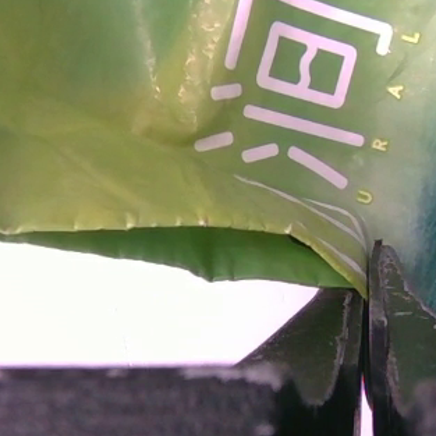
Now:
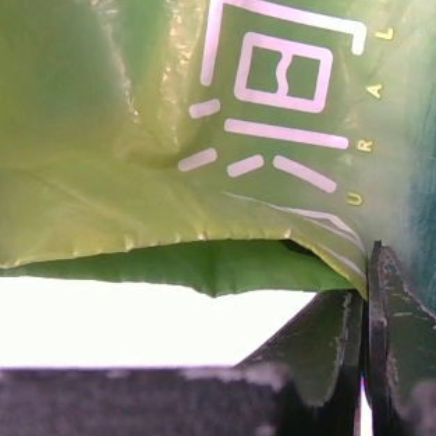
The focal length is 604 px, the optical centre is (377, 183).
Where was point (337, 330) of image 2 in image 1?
on the gripper
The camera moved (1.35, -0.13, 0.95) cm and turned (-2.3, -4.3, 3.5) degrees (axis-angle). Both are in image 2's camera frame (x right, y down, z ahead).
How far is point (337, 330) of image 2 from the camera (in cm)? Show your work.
In image 1: it moves with the camera, so can't triangulate
Depth by eye ≈ 9.2 cm
